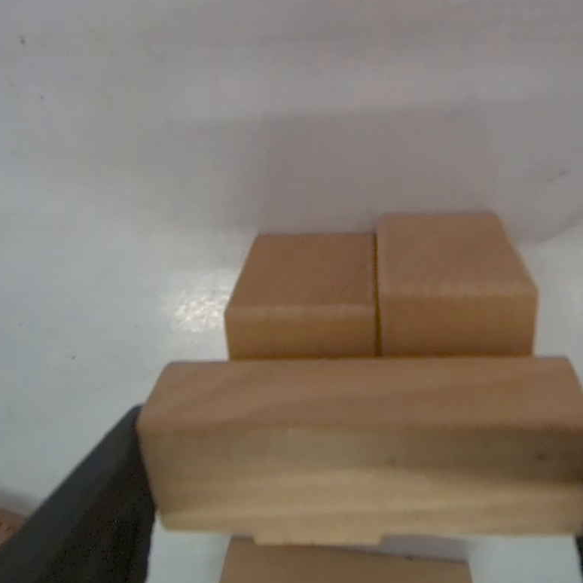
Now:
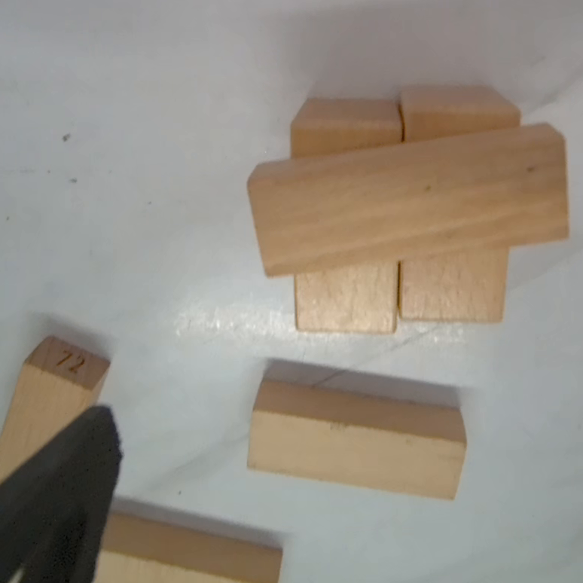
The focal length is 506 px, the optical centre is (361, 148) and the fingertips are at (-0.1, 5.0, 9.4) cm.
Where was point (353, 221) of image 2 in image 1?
[286, 486]
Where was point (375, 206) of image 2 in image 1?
[317, 473]
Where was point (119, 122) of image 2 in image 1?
[21, 268]
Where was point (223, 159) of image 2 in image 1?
[154, 304]
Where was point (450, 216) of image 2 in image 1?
[422, 495]
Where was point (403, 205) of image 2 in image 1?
[356, 476]
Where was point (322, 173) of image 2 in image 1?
[245, 423]
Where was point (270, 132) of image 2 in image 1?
[215, 271]
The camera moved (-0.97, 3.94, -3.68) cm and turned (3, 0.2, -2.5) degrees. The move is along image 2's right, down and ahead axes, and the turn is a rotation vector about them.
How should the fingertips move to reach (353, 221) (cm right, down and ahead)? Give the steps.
Match in image 1: (286, 486)
Lens distortion: small
Without the rotation = (286, 486) rotated by (-3, -0.2, 2.5) degrees = (266, 522)
Shift in y = 522 - 221 = 301 px
Pixels from centre = 522 - 148 = 374 px
Depth = (focal length * move down - pixels from centre * move ahead) / shift = (506 * 3.94 - 374 * (-3.68)) / 301 = (1993.64 - (-1376.32)) / 301 = 3369.96 / 301 = 11.2 cm
Right of the camera = (x - centre x) * depth / focal length = (353 - 361) * 11.2 / 506 = -0.2 cm
Down from the camera = (y - centre y) * depth / focal length = (221 - 148) * 11.2 / 506 = 1.6 cm
From the fingertips = (right, down, depth) - fingertips = (-0.2, 1.6, 11.2) - (-0.1, 5.0, 9.4) = (-0.1, -3.4, 1.8) cm
Is that point where the fingertips would close? no
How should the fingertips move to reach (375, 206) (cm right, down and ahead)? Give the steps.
Match in image 1: (317, 473)
Lens distortion: small
Without the rotation = (317, 473) rotated by (-3, -0.2, 2.5) degrees = (298, 509)
Shift in y = 509 - 206 = 303 px
Pixels from centre = 509 - 148 = 361 px
Depth = (focal length * move down - pixels from centre * move ahead) / shift = (506 * 3.94 - 361 * (-3.68)) / 303 = (1993.64 - (-1328.48)) / 303 = 3322.12 / 303 = 11.0 cm
Right of the camera = (x - centre x) * depth / focal length = (375 - 361) * 11.0 / 506 = 0.3 cm
Down from the camera = (y - centre y) * depth / focal length = (206 - 148) * 11.0 / 506 = 1.3 cm
From the fingertips = (right, down, depth) - fingertips = (0.3, 1.3, 11.0) - (-0.1, 5.0, 9.4) = (0.4, -3.7, 1.6) cm
Is that point where the fingertips would close? no
